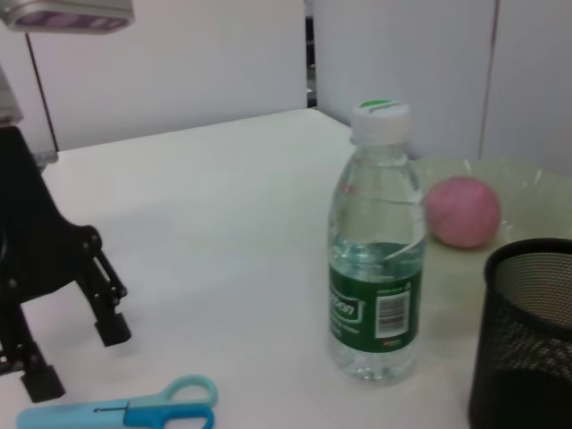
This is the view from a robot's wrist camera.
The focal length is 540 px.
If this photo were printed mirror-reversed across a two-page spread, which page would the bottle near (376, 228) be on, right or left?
left

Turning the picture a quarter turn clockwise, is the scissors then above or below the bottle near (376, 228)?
above

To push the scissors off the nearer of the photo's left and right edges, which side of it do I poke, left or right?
right

